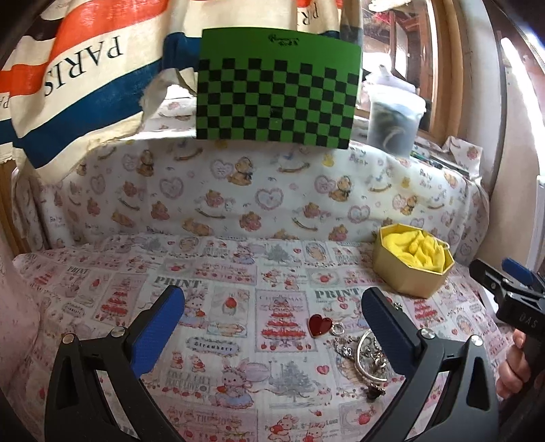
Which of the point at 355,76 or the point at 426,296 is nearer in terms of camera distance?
the point at 355,76

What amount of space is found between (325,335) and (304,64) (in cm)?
26.6

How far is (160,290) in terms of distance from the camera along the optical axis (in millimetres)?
188

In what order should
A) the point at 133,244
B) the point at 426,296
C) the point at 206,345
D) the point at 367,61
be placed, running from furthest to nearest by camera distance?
1. the point at 367,61
2. the point at 133,244
3. the point at 426,296
4. the point at 206,345

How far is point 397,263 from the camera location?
216 millimetres

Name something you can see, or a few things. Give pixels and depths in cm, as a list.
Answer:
- printed cloth (238, 306): 19.0 cm
- red heart charm (320, 325): 17.8 cm

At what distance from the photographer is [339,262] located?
0.866 ft

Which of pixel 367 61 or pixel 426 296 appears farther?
pixel 367 61

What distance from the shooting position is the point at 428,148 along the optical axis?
1.107 ft

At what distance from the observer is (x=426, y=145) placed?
13.24 inches

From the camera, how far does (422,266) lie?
0.227m

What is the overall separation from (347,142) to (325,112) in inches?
1.71

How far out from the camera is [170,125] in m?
0.297

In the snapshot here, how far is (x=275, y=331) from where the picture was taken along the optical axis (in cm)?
17.0

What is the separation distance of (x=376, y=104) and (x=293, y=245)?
0.247 m

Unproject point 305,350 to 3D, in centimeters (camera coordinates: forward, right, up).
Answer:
(15.5, 3.0, -10.5)

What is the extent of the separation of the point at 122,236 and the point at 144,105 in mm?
199

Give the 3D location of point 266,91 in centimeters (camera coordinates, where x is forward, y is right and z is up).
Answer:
(18.0, -0.5, 13.8)
